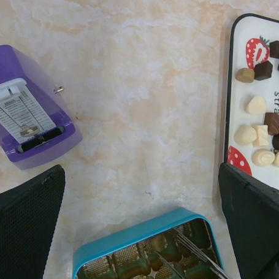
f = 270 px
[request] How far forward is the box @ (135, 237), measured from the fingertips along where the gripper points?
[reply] ~3.4 cm
